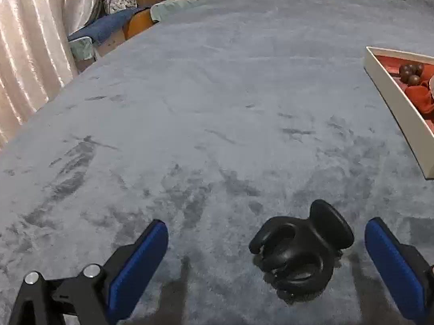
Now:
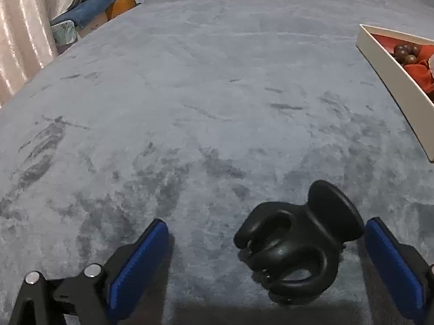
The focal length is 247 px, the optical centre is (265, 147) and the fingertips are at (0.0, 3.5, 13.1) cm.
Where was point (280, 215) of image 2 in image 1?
[286, 227]
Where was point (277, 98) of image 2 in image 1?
[288, 123]
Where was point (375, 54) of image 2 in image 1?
[379, 77]
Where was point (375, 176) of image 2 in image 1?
[372, 194]
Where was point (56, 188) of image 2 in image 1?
[89, 202]
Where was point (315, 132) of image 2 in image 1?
[321, 155]
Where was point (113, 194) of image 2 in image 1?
[144, 208]
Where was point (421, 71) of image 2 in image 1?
[421, 93]
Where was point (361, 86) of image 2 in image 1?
[365, 109]
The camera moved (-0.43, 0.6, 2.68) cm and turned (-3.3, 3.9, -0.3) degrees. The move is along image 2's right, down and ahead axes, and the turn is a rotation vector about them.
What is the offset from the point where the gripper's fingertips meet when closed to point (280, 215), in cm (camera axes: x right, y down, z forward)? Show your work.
Same point in image 1: (286, 227)
Lens distortion: small
Without the rotation = (286, 227) rotated by (3.3, -3.9, 0.3) degrees = (269, 211)
Disparity in x = 269 - 280 = -11 px
Pixels from centre = 269 - 265 = 4 px
Depth = (focal length * move right - pixels from centre * move ahead) / disparity = (247 * (-0.43) - 4 * 2.68) / (-11) = (-106.21 - 10.72) / (-11) = -116.93 / (-11) = 10.6 cm
Right of the camera = (x - centre x) * depth / focal length = (280 - 265) * 10.6 / 247 = 0.6 cm
Down from the camera = (y - centre y) * depth / focal length = (215 - 147) * 10.6 / 247 = 2.9 cm
From the fingertips = (right, down, depth) - fingertips = (0.6, 2.9, 10.6) - (0.0, 3.5, 13.1) = (0.6, -0.6, -2.5) cm
Between the fingers? maybe
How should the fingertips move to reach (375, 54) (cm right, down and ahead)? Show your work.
Same point in image 1: (379, 77)
Lens distortion: too large to triangulate
Estimated depth ~ 26.0 cm
Right of the camera ~ 13.2 cm
Down from the camera ~ -11.2 cm
From the fingertips = (right, down, depth) - fingertips = (13.2, -11.2, 26.0) - (0.0, 3.5, 13.1) = (13.2, -14.7, 12.9) cm
Between the fingers? no
